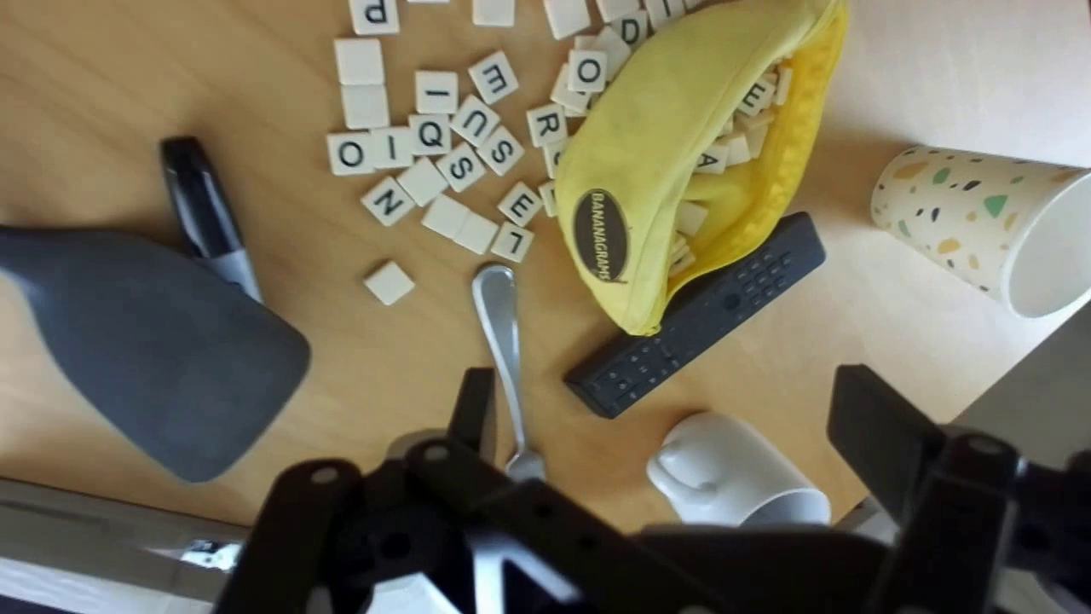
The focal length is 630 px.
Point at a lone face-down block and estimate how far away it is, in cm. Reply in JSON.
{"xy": [389, 282], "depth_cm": 32.4}
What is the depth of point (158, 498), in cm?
34.1
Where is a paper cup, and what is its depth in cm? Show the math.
Pixel: (955, 221)
Opposite edges: (974, 288), (993, 155)
Size in the image = √((993 − 974)² + (288 − 155)²) = 134 px
Physical size ≈ 7.8 cm
Distance = focal length × physical size ÷ size in the image = 630 × 7.8 ÷ 134 = 36.7 cm
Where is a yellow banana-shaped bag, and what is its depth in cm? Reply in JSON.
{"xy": [634, 161], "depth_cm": 30.7}
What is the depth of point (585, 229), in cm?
32.5
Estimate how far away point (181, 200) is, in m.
0.263
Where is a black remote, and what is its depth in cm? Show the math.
Pixel: (694, 315)
Opposite edges: (582, 401), (815, 228)
Size in the image = √((815 − 582)² + (401 − 228)²) = 290 px
Physical size ≈ 17.4 cm
Distance = focal length × physical size ÷ size in the image = 630 × 17.4 ÷ 290 = 37.8 cm
